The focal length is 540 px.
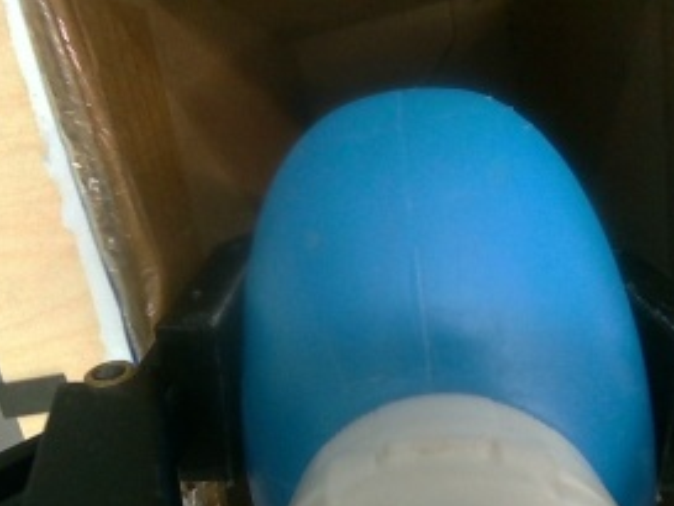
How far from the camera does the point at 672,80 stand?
0.311 ft

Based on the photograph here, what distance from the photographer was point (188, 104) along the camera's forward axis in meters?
0.11

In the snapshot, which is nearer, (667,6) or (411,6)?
(667,6)

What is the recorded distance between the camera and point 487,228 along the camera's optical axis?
71 mm

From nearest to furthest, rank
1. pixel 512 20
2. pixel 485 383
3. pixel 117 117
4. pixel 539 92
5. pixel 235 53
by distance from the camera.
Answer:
1. pixel 485 383
2. pixel 117 117
3. pixel 235 53
4. pixel 539 92
5. pixel 512 20

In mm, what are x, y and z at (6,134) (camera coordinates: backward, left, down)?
(-274, 164, -59)

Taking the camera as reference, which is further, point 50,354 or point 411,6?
point 50,354

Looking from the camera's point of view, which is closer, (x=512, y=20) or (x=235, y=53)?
(x=235, y=53)

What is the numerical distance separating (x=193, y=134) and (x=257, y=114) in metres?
0.05

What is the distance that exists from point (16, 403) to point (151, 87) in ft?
0.93

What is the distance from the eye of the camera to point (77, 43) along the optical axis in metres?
0.08

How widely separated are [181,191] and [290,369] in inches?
1.89

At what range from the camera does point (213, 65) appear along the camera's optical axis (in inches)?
5.09

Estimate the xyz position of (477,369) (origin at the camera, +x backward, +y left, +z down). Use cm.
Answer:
(-6.5, -1.7, 1.4)

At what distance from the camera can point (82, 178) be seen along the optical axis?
0.08 m

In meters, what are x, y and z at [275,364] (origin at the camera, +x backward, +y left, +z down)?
(-0.074, 0.008, 0.015)

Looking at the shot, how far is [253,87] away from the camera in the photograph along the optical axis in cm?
15.6

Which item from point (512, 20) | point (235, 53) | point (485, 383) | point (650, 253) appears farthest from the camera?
point (512, 20)

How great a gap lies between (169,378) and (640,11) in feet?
0.36

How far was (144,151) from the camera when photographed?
9.3cm

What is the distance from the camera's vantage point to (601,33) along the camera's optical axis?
127mm
